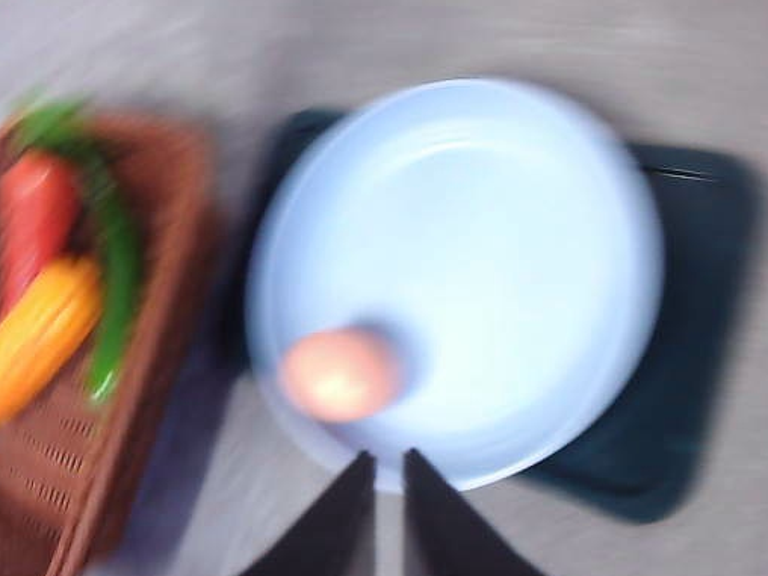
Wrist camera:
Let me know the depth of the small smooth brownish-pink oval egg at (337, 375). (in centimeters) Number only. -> 31.4
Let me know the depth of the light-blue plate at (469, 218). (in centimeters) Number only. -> 34.2
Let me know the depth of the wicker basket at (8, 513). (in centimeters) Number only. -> 43.6
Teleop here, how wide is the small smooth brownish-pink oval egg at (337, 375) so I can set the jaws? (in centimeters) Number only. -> 5.9
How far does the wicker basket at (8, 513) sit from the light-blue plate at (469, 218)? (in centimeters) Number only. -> 34.4
